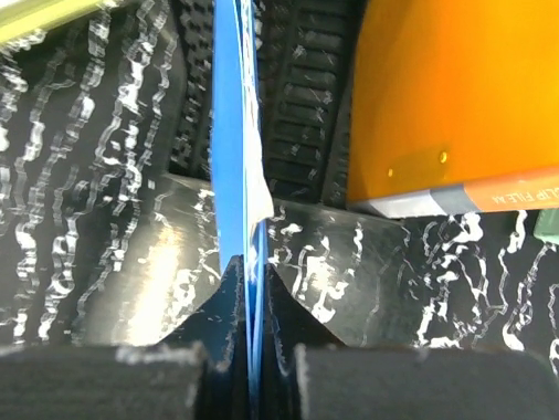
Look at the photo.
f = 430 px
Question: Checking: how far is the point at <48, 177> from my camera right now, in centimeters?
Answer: It's 54.3cm away.

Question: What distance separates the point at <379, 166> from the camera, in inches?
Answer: I'd estimate 16.8in.

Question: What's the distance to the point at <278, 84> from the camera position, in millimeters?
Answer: Maybe 532mm.

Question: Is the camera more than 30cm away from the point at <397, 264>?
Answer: yep

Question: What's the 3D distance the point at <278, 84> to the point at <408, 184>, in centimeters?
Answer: Close to 24.1cm.

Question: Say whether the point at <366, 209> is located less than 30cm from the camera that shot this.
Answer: nope

